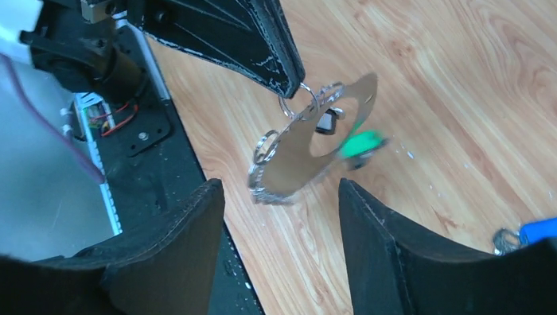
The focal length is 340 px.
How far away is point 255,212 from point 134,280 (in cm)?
32.3

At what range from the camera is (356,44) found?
404 mm

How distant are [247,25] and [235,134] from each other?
0.264 m

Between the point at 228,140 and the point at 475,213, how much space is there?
274mm

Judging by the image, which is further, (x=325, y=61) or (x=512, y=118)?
(x=325, y=61)

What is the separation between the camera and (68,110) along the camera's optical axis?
0.484 metres

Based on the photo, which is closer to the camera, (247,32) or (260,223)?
(247,32)

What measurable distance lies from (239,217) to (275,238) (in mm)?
47

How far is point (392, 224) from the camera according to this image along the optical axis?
0.091 m

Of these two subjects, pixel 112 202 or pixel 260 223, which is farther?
pixel 112 202

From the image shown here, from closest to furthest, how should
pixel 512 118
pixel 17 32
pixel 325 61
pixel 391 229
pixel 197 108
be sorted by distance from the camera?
pixel 391 229
pixel 17 32
pixel 512 118
pixel 325 61
pixel 197 108

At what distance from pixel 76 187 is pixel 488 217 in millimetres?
480

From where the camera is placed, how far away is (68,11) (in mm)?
337

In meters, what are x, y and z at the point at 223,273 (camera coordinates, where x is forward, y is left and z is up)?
(0.372, 0.059, -0.125)

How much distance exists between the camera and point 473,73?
1.182ft

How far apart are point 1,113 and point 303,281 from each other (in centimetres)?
51.7

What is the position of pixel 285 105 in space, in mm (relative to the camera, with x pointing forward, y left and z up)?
(399, -8, 61)

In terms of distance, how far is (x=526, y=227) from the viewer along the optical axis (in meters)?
0.309

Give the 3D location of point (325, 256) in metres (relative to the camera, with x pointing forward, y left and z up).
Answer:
(0.352, -0.048, -0.101)

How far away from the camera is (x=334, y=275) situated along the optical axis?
34.5cm

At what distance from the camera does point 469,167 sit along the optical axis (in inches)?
13.32

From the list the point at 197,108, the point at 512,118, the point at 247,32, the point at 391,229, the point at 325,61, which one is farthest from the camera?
the point at 197,108

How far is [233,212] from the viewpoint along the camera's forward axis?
0.388 metres
